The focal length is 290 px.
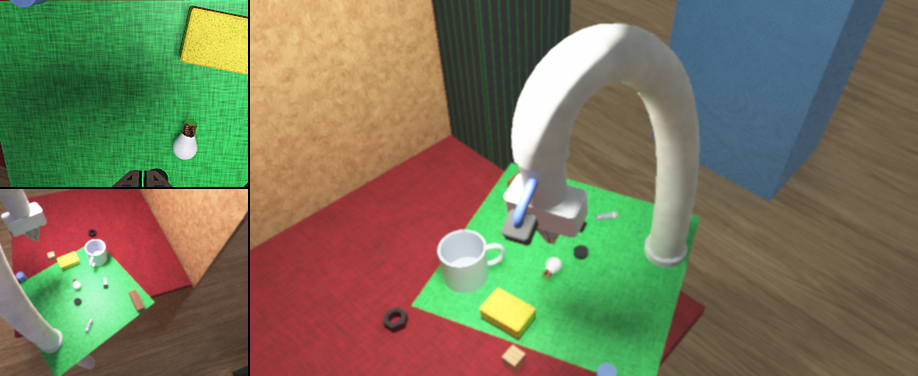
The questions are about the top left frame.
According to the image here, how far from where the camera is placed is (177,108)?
37.6 centimetres

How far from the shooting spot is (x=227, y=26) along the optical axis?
0.30 meters

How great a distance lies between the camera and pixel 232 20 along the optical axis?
295 mm

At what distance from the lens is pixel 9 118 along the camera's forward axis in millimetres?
412

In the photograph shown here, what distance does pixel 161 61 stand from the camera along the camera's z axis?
356 millimetres

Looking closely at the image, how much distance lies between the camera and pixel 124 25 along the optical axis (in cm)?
34.7

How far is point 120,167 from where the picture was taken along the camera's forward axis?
0.42 m
